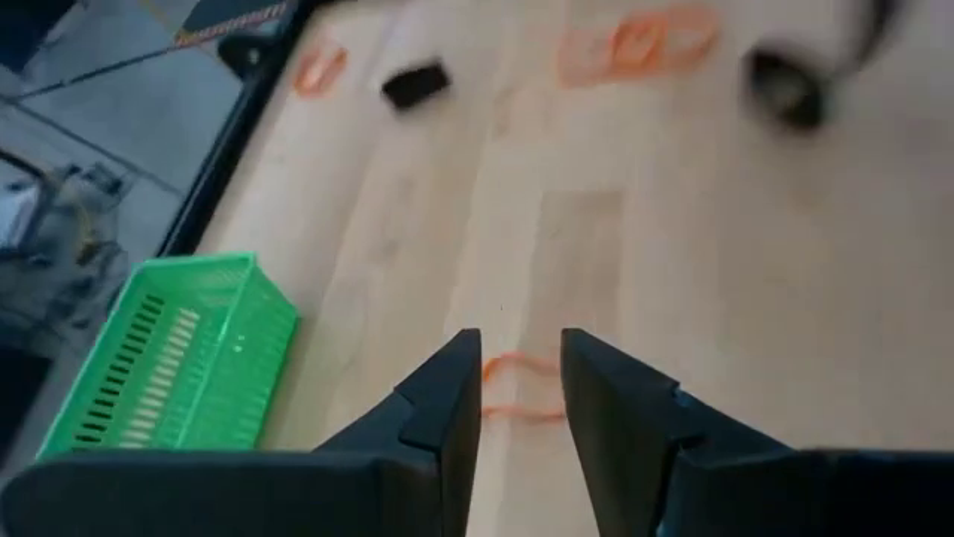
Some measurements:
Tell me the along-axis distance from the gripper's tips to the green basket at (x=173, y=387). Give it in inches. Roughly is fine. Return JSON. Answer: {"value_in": 7}
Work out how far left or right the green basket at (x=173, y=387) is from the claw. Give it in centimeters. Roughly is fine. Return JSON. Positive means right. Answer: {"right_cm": -22}
